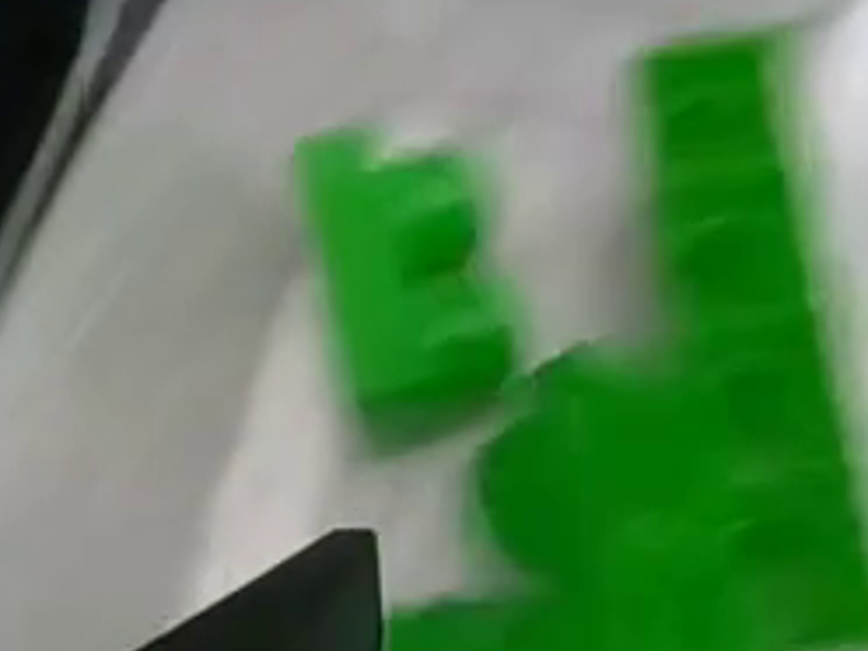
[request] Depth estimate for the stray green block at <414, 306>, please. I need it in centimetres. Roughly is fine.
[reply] 23 centimetres
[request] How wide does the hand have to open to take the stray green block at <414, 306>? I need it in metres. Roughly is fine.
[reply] 0.03 metres
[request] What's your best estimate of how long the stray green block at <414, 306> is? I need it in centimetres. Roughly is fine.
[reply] 6 centimetres
